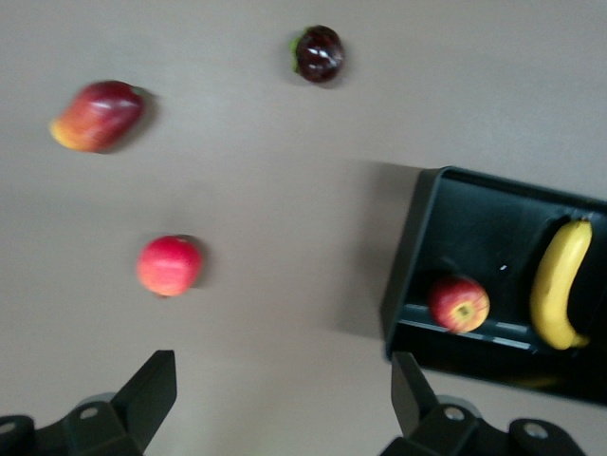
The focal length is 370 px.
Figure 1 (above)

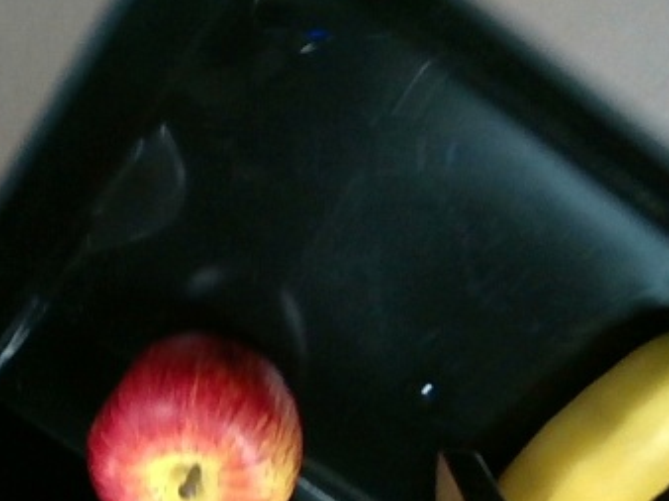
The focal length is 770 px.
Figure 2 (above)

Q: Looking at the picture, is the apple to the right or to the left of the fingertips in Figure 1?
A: right
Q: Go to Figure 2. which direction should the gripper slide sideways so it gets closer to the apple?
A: left
